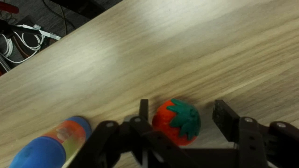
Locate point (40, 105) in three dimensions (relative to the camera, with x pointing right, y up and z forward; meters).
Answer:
(-0.126, -0.024, 0.197)

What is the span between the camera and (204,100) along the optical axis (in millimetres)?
178

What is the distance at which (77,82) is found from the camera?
0.616 feet

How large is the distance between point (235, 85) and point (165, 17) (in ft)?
0.316

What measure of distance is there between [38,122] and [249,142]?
0.704ft

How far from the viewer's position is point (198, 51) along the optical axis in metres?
0.170

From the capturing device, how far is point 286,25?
0.158 m

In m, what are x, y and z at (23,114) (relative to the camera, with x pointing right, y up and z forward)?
(-0.149, -0.035, 0.202)

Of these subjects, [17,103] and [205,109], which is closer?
[205,109]

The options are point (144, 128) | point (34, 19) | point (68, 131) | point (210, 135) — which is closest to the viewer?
point (144, 128)

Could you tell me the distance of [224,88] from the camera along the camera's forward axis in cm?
17.3

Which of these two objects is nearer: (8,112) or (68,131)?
(68,131)

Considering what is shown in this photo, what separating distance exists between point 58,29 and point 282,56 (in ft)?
4.676

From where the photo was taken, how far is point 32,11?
4.141 ft

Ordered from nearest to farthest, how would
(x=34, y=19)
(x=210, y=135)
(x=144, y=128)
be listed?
1. (x=144, y=128)
2. (x=210, y=135)
3. (x=34, y=19)

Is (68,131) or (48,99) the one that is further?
(48,99)

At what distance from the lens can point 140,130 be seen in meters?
0.109

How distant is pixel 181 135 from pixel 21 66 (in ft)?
0.615

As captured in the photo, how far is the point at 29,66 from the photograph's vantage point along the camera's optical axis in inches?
7.48

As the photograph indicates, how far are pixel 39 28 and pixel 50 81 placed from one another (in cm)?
134.9

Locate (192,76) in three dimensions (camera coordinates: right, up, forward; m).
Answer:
(0.043, 0.009, 0.174)

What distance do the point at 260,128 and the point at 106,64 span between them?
14.7 centimetres

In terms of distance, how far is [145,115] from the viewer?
13.1 cm
